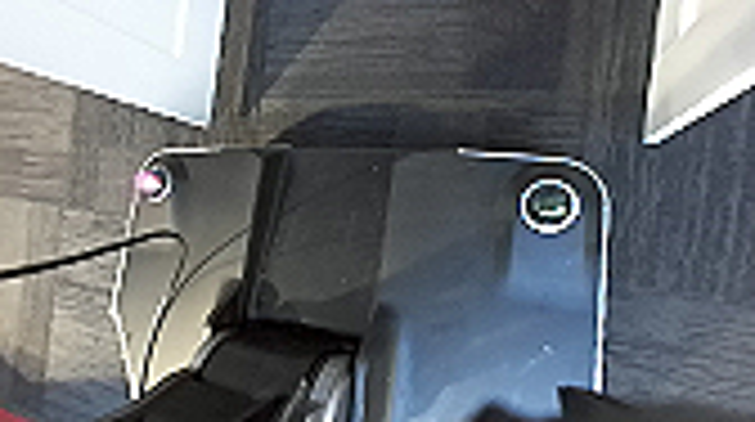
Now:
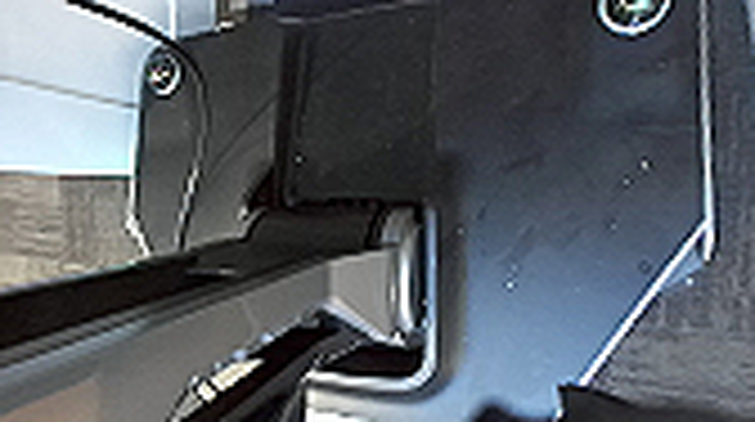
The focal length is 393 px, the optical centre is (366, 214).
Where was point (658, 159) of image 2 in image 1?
[558, 343]
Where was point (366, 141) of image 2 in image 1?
[324, 273]
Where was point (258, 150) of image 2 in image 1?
[230, 270]
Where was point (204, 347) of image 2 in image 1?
out of view
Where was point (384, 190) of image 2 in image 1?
[334, 322]
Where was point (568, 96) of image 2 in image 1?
[491, 274]
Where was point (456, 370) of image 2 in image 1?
out of view
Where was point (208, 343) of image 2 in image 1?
out of view
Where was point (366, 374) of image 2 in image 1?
out of view
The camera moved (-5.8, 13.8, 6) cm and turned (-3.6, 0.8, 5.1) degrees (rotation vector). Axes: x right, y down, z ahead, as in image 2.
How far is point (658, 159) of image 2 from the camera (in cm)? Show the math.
In image 1: (558, 343)
Lens distortion: small
Without the rotation = (558, 343) rotated by (3.6, -0.8, -5.1) degrees = (557, 299)
Parallax in y = 299 - 159 = 140 px
Pixels from centre = 299 - 214 = 85 px
Depth = (focal length × move down - pixels from centre × move ahead) / parallax = (393 × 13.8 - 85 × 6) / 140 = (5423.4 - 510) / 140 = 4913.4 / 140 = 35.1 cm
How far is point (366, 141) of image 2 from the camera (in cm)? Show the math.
In image 1: (324, 273)
Lens distortion: small
Without the rotation = (324, 273) rotated by (3.6, -0.8, -5.1) degrees = (323, 252)
Parallax in y = 252 - 141 = 111 px
Pixels from centre = 252 - 214 = 38 px
Depth = (focal length × move down - pixels from centre × move ahead) / parallax = (393 × 13.8 - 38 × 6) / 111 = (5423.4 - 228) / 111 = 5195.4 / 111 = 46.8 cm
